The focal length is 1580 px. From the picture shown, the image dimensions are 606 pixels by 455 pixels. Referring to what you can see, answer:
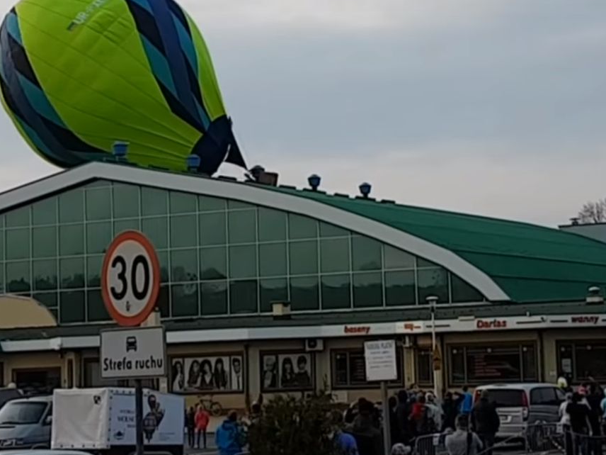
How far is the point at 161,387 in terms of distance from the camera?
52.8 metres

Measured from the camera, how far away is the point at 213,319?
5980 centimetres

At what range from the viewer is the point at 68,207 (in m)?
63.3

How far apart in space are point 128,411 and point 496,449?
1133 cm

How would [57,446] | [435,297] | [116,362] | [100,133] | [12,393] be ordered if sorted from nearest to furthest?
[116,362] → [57,446] → [12,393] → [435,297] → [100,133]

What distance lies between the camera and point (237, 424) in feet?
96.9

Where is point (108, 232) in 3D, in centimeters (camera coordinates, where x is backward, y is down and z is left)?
(-6201, 18, 765)

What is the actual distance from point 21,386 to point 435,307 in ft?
53.7

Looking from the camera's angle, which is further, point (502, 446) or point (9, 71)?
point (9, 71)

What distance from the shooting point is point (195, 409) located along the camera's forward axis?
53.9 metres

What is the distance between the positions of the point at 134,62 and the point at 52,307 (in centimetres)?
1089

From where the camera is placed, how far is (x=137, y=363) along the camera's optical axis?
1239 centimetres

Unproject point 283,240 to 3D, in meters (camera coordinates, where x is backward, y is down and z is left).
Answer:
(-59.36, 0.49, 0.73)

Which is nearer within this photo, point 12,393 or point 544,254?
point 12,393

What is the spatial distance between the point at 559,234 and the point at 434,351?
26625mm

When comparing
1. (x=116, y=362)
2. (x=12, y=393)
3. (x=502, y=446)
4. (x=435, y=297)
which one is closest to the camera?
(x=116, y=362)

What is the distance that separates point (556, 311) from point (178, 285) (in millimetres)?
15776

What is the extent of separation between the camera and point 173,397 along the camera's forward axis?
33.2m

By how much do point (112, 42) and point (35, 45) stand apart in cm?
354

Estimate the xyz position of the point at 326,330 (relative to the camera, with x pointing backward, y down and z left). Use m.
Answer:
(-55.40, 3.60, -0.80)

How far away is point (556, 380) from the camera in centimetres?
5073

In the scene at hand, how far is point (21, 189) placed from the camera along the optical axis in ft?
210
